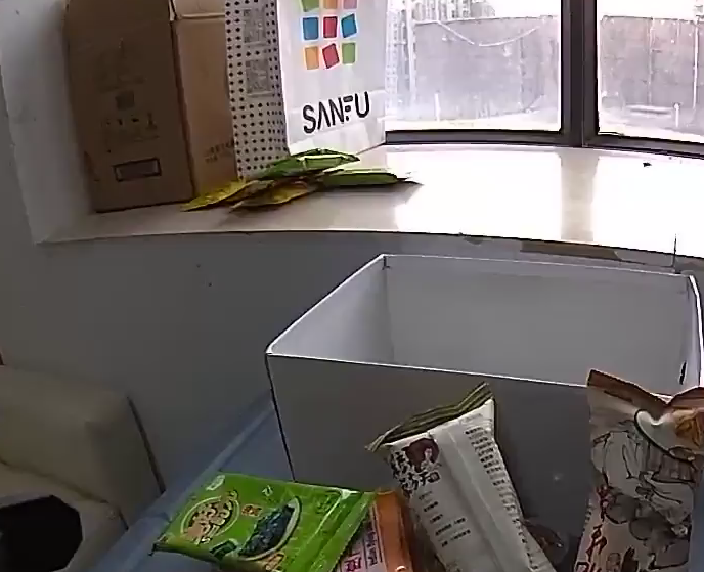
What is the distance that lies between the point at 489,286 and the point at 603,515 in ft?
0.97

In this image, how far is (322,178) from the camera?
864mm

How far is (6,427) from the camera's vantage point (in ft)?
3.42

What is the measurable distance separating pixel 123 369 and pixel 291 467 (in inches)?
22.19

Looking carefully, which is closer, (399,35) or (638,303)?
(638,303)

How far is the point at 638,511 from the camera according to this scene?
282 mm

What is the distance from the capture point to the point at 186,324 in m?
0.83

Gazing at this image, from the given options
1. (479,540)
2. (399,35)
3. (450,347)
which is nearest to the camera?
(479,540)

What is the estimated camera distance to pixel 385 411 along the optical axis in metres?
0.41

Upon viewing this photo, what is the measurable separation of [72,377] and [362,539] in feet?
2.81

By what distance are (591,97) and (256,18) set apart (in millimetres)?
570

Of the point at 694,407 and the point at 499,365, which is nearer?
the point at 694,407

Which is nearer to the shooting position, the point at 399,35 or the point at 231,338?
the point at 231,338

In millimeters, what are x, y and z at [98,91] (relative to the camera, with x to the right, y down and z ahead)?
(-418, -328, 936)

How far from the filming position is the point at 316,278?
702 mm

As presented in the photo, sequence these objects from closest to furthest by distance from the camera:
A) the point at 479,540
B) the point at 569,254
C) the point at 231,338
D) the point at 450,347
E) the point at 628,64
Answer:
the point at 479,540, the point at 569,254, the point at 450,347, the point at 231,338, the point at 628,64

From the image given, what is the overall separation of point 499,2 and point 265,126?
47.1 centimetres

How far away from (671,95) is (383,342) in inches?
28.71

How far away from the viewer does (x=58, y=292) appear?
0.95 m

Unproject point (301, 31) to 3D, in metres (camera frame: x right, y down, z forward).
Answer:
(-0.096, -0.407, 0.949)

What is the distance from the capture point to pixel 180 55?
2.847 feet

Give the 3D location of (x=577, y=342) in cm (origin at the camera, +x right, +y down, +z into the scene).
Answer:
(20.1, 4.8, 53.9)

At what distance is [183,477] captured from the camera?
0.52m
